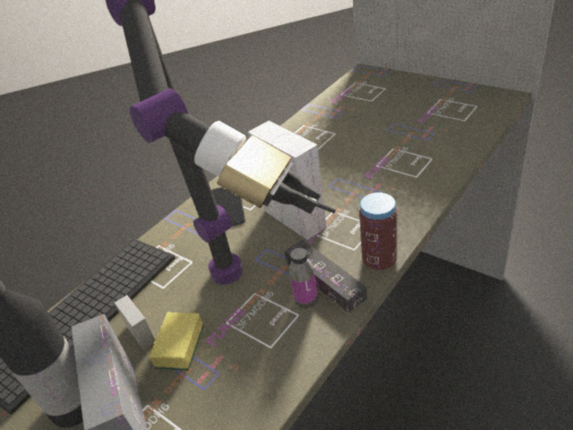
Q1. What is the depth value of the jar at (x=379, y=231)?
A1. Around 1012 mm

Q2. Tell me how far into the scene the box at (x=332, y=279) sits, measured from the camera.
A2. Around 1036 mm

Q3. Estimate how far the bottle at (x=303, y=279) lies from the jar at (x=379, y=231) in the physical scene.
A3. Around 174 mm

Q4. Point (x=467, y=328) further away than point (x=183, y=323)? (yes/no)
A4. Yes

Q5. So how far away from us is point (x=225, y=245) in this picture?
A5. Around 1069 mm

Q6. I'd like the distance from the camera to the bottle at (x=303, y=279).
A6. Around 984 mm

